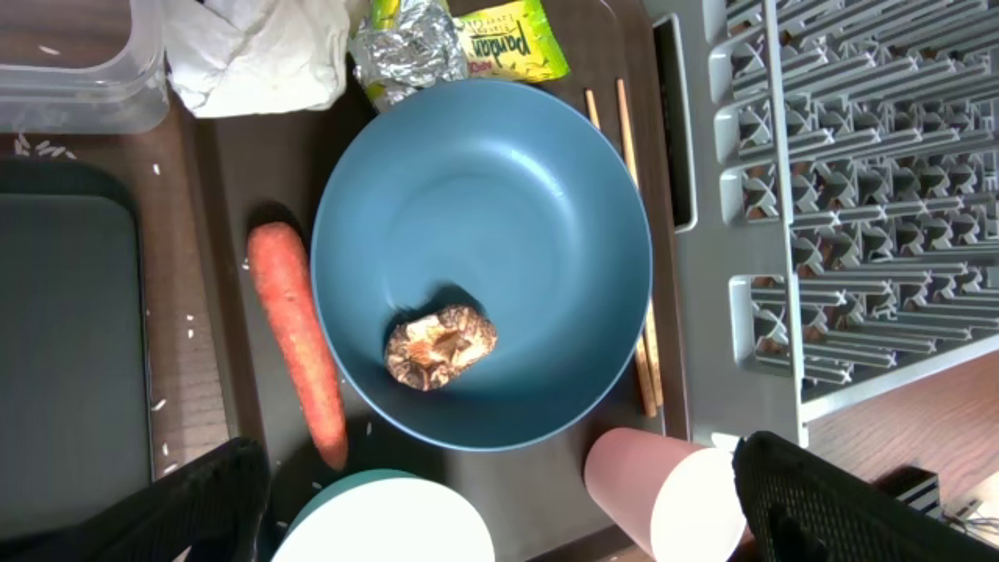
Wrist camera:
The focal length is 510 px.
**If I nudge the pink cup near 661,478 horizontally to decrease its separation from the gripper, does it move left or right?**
left

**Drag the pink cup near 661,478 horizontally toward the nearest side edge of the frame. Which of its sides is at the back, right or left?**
left

